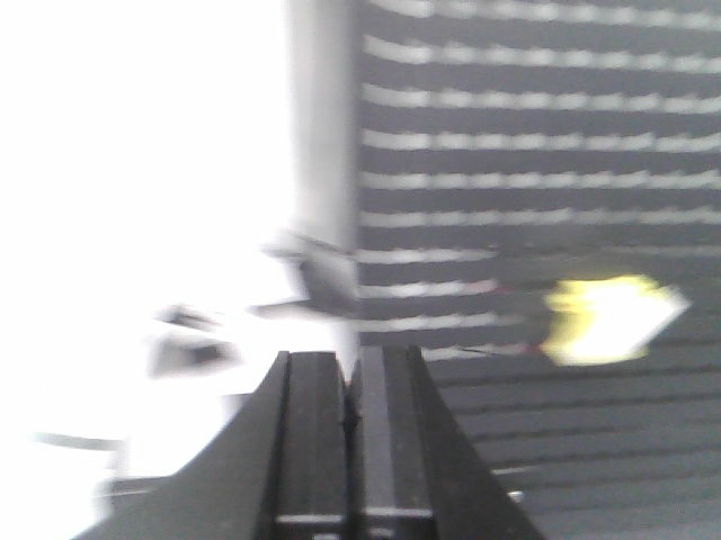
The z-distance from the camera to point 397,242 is 24.8 cm.
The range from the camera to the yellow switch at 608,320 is 27.0 cm.
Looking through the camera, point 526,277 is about 25.9 cm away.
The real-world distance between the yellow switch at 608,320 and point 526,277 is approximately 4.9 cm.
